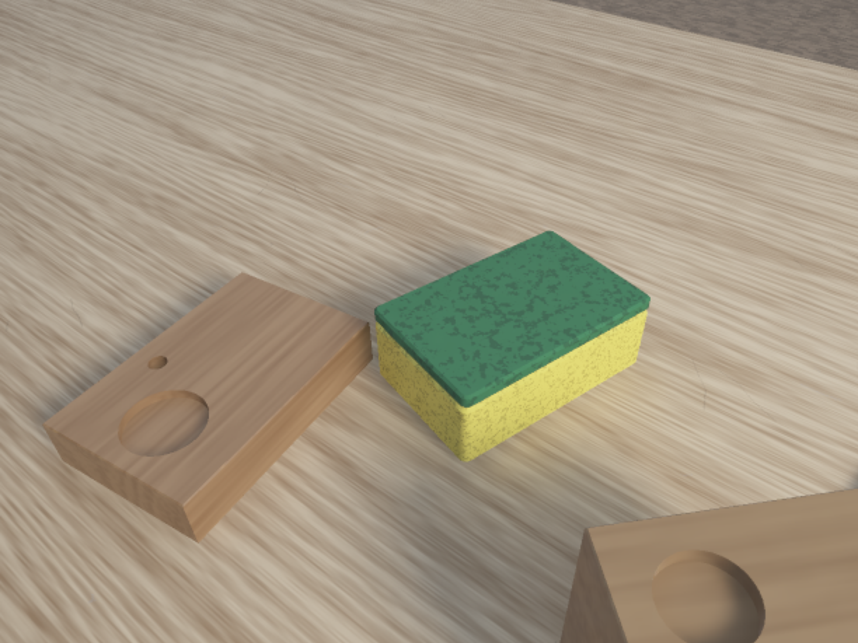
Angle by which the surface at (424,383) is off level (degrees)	89°
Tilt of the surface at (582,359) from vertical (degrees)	1°
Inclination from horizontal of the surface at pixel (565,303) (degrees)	0°
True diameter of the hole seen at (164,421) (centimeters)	3.1 cm
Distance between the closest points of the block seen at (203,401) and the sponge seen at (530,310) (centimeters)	0.8 cm
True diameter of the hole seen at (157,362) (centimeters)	0.7 cm
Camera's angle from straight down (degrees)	49°
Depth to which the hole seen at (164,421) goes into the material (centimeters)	0.4 cm
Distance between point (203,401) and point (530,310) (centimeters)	12.5 cm
